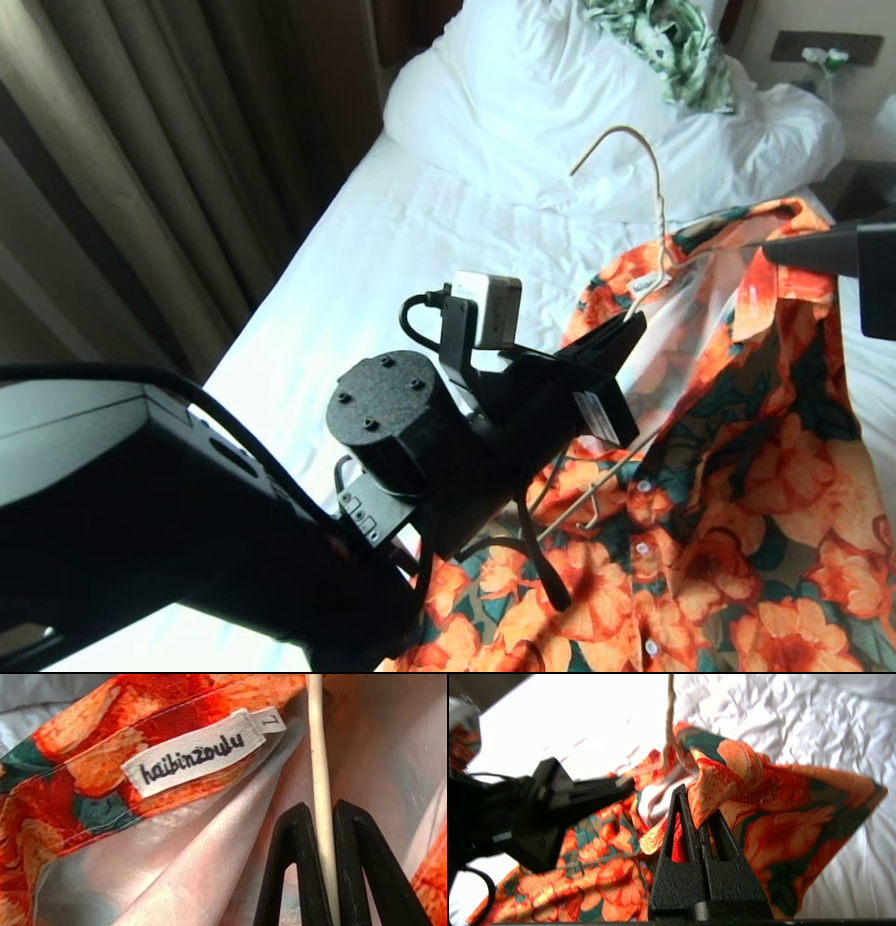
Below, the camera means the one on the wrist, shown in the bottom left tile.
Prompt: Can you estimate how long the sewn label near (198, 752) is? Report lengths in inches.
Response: Roughly 2in at its longest.

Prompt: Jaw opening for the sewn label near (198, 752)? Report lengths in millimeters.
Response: Around 15mm, I'd say.

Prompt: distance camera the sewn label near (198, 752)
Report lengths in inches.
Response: Its depth is about 7in.

